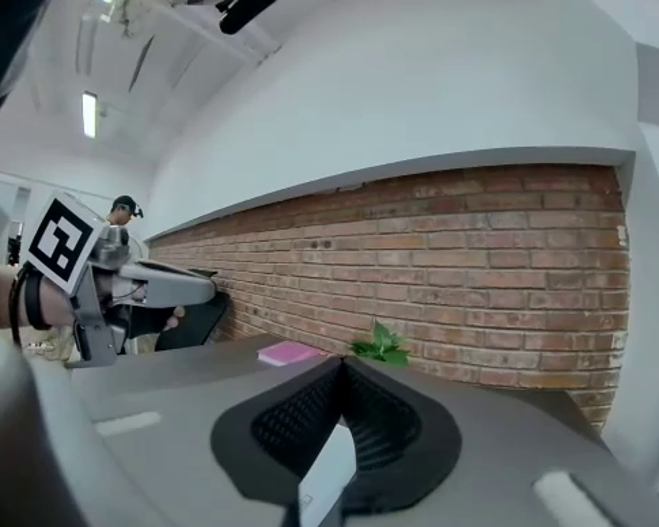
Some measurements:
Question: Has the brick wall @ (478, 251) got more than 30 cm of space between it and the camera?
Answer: Yes.

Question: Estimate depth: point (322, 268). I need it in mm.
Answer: 841 mm.

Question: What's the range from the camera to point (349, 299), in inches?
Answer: 29.6 in.

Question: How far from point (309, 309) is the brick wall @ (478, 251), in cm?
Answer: 67.0 cm.

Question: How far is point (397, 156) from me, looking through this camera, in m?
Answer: 0.545 m.

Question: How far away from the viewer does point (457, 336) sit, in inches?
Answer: 20.7 in.

